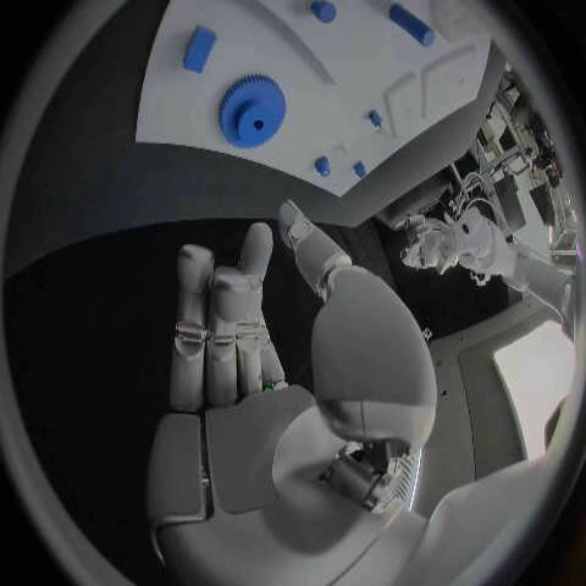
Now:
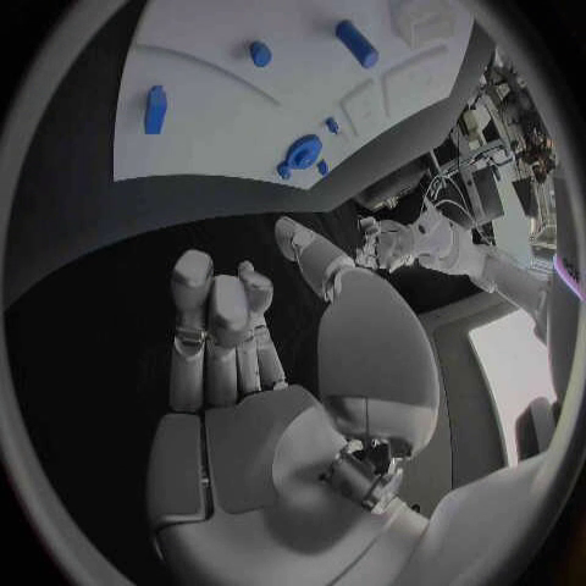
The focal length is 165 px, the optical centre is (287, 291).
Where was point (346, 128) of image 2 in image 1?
[386, 126]
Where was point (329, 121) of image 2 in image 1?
[372, 114]
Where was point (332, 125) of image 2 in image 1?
[375, 119]
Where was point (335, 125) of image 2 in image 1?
[377, 119]
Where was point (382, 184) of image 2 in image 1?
[406, 201]
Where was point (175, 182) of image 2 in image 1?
[205, 161]
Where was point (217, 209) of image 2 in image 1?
[248, 206]
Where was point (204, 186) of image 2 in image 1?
[237, 173]
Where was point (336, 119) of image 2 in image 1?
[379, 113]
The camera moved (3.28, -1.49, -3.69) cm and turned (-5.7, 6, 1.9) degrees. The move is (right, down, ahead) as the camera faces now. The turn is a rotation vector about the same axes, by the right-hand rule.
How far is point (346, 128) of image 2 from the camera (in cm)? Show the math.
Same point in image 1: (386, 126)
Lens distortion: too large to triangulate
Estimated depth ≈ 20.9 cm
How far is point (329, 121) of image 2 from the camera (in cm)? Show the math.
Same point in image 1: (372, 114)
Lens distortion: too large to triangulate
Estimated depth ≈ 17.8 cm
